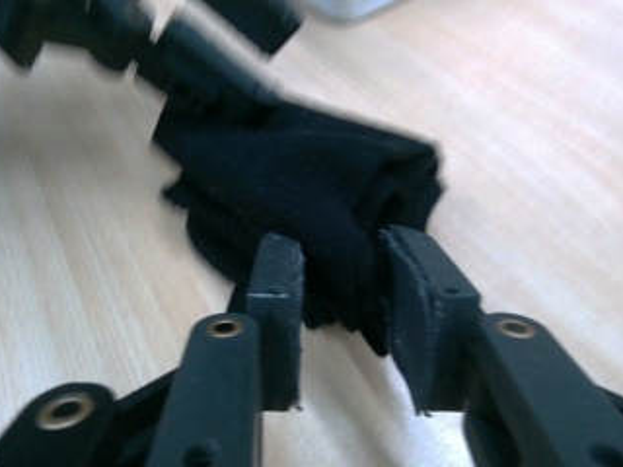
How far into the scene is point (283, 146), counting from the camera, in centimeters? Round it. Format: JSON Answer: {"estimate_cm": 11}
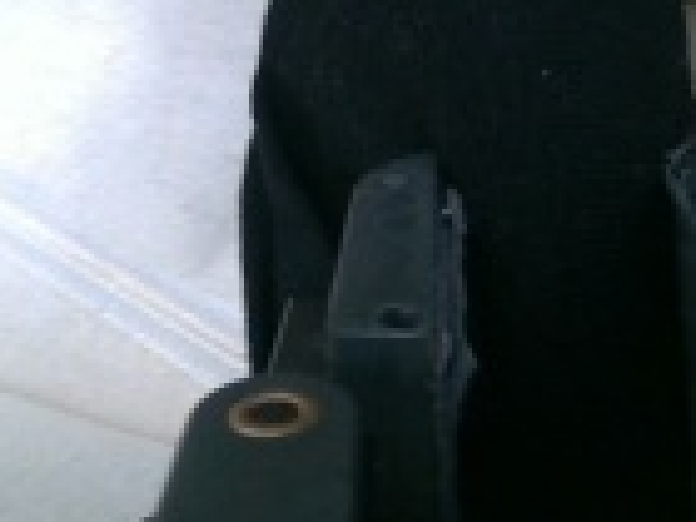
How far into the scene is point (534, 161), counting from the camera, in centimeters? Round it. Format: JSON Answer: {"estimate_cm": 12}
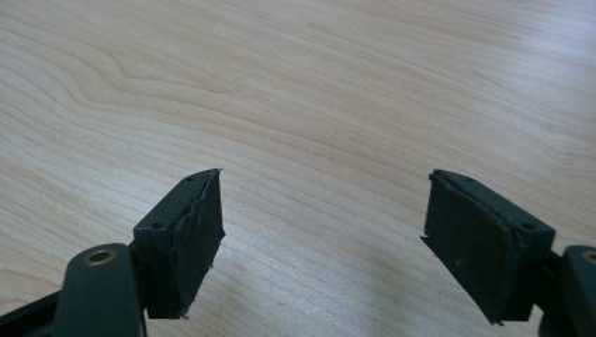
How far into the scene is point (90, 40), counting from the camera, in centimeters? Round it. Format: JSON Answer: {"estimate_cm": 20}
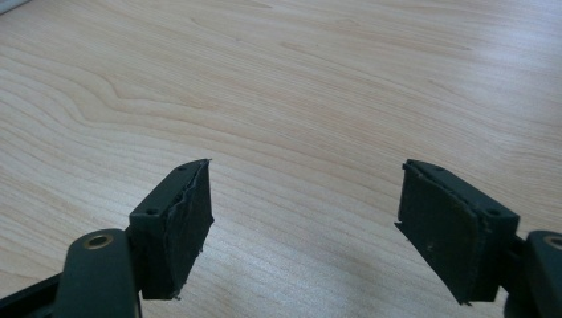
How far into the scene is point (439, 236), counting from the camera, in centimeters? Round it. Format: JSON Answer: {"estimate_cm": 8}
